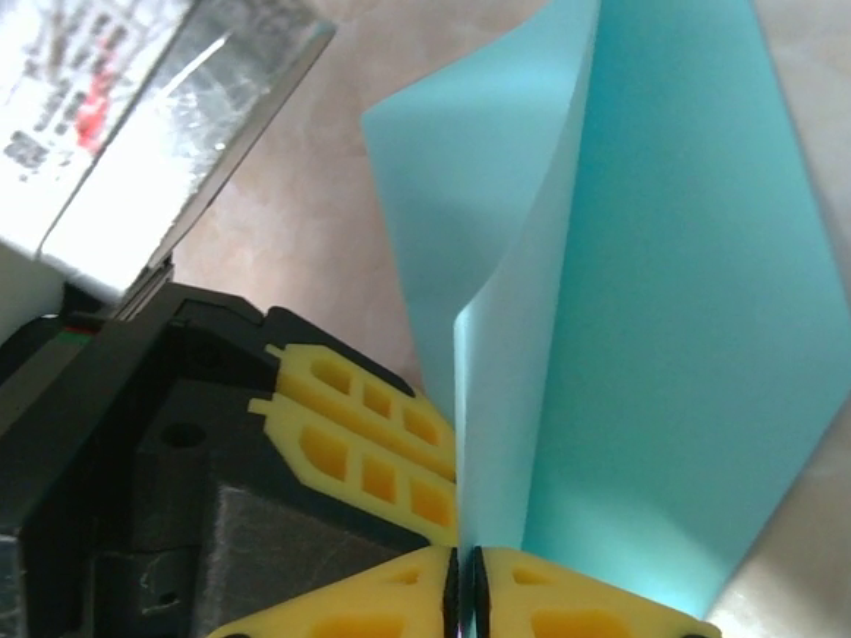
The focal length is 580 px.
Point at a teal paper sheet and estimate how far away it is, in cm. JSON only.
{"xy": [634, 452], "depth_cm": 11.4}
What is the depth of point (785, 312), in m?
0.096
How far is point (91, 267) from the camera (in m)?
0.071
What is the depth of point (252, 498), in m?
0.084
